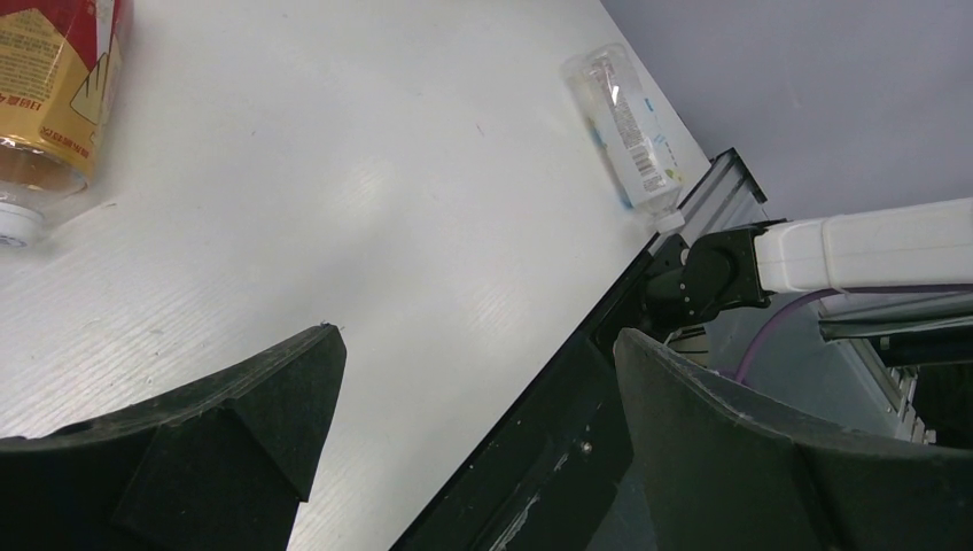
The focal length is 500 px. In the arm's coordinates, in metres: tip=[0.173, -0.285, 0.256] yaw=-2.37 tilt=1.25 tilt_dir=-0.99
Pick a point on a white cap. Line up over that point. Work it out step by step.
White cap: at (22, 223)
Spot straight below the gripper: (316, 396)
Error right in the picture ≈ -0.171 m
Error up in the picture ≈ 0.080 m
Picture right, in the arm's axes = (cos(yaw), sin(yaw)) = (cos(-2.37), sin(-2.37)) = (-0.717, -0.697)
Picture up, in the arm's axes = (-sin(yaw), cos(yaw)) = (0.697, -0.717)
Move = error right × picture right + error up × picture up = -0.171 × (-0.717, -0.697) + 0.080 × (0.697, -0.717) = (0.178, 0.062) m
Target = tip + move = (0.173, -0.285) + (0.178, 0.062) = (0.351, -0.223) m
Length of the move = √(0.178² + 0.062²) = 0.188 m
Lined up before moving (within 0.02 m)? 0.188 ≥ 0.02, so no
